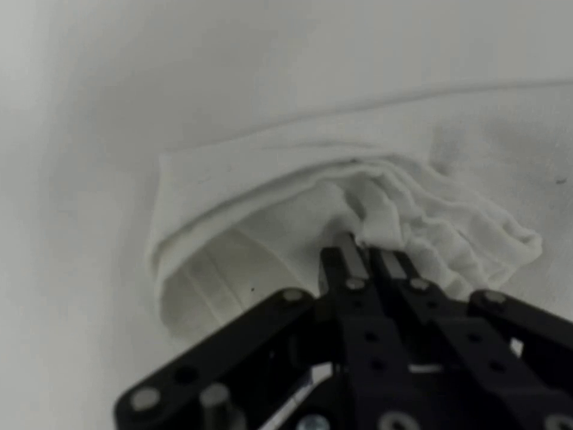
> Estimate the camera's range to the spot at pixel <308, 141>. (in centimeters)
17.5 cm
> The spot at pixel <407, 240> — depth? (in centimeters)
17.6 cm
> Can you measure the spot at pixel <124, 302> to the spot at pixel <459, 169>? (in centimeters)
16.4 cm
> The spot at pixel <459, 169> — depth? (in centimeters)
17.8 cm
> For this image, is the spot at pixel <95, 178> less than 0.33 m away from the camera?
yes
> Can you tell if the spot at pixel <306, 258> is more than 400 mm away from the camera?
no
